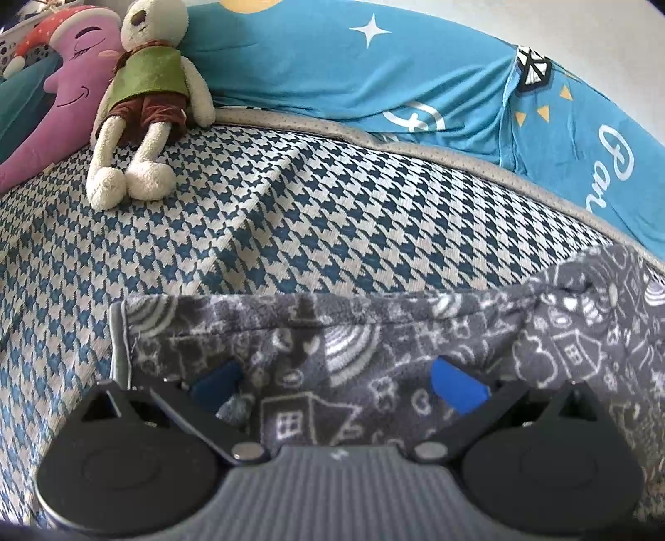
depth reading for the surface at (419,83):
11.6 in
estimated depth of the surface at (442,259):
9.2 in
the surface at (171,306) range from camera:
5.8 in
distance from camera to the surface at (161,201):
9.7 in
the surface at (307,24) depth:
11.0 in
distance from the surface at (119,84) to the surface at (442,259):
16.4 in
